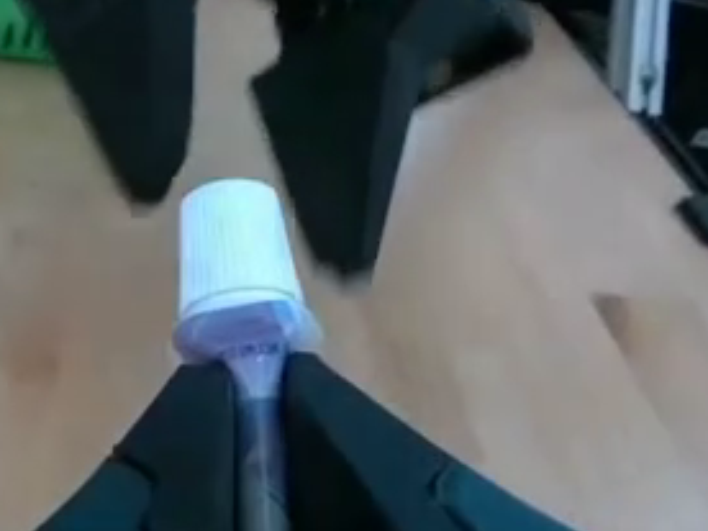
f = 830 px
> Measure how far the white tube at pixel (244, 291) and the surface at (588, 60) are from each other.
roughly 42.3 centimetres
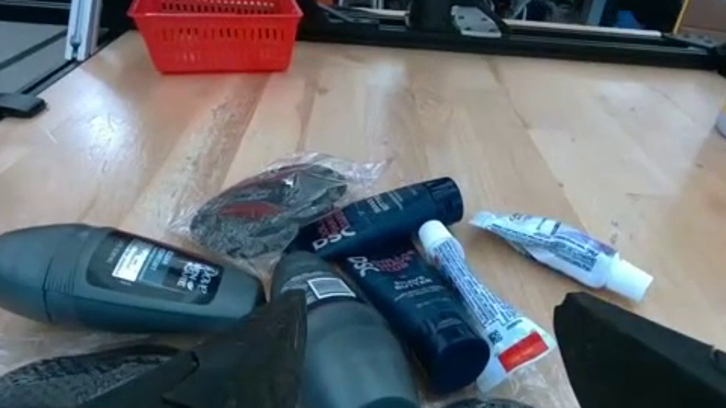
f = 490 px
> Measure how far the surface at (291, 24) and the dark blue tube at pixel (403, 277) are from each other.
roughly 32.4 centimetres
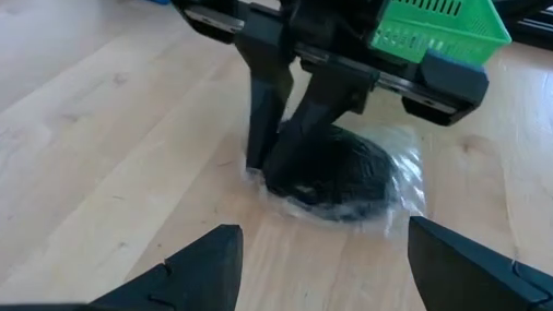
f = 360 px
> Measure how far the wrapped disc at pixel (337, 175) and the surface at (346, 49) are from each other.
roughly 7.1 centimetres
